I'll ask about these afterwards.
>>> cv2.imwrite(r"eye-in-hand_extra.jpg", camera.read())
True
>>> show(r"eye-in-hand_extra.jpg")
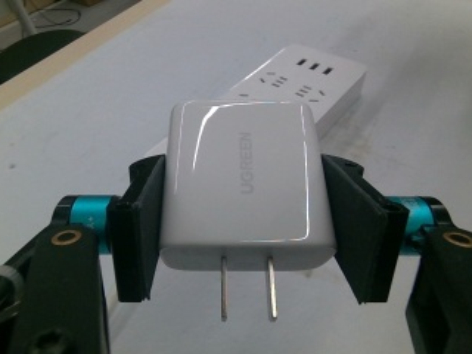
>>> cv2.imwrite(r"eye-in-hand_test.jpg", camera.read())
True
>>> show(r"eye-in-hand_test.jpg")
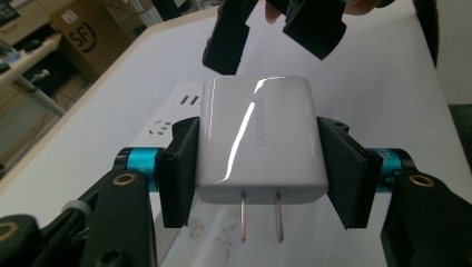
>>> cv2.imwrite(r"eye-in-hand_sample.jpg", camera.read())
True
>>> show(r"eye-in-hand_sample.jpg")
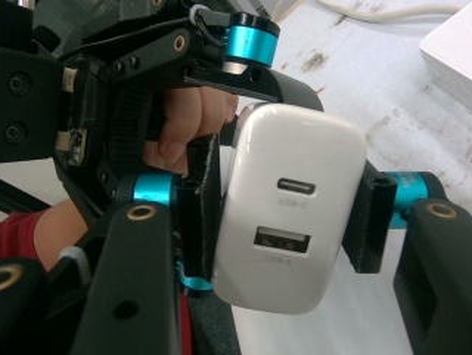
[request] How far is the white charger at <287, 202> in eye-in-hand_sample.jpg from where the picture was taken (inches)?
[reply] 3.6
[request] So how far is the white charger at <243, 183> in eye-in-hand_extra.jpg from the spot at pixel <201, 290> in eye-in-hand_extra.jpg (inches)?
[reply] 5.3
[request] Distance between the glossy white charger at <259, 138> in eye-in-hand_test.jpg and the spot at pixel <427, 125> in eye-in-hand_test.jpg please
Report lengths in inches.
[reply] 6.3
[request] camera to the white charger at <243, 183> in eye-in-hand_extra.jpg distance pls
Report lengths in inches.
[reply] 3.6
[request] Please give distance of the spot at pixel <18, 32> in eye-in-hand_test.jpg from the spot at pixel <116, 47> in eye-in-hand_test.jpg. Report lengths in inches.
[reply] 33.1
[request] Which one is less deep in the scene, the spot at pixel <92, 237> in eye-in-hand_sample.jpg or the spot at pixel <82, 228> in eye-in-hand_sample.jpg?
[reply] spot at pixel <92, 237> in eye-in-hand_sample.jpg
